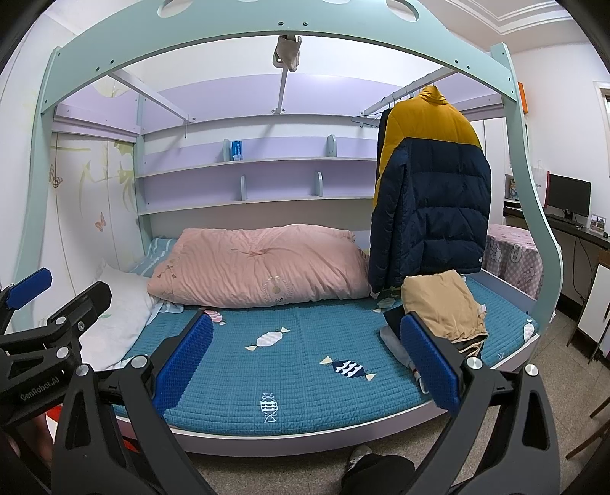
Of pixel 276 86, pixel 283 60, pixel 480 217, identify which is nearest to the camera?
pixel 283 60

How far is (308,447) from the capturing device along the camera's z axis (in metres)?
0.427

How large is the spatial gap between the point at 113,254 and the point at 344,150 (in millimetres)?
1509

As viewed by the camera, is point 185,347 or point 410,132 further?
point 410,132

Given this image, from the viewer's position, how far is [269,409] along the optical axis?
463mm

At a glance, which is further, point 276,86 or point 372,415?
point 276,86

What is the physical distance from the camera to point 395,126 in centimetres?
66.9

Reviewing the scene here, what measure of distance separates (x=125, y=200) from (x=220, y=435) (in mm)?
1308

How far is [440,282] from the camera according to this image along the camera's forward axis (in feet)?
2.041

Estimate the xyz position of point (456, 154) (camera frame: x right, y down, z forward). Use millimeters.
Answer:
(580, -358, 705)

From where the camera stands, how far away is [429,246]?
82.8cm

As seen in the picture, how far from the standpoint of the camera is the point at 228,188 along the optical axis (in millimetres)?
1331

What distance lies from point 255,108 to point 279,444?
1556 mm

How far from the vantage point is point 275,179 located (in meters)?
1.360

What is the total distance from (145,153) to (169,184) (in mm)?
303

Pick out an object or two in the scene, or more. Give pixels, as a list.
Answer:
- monitor (570, 198)

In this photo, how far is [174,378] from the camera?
74mm

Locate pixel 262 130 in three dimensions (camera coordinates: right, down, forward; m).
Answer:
(-0.257, -0.724, 1.297)
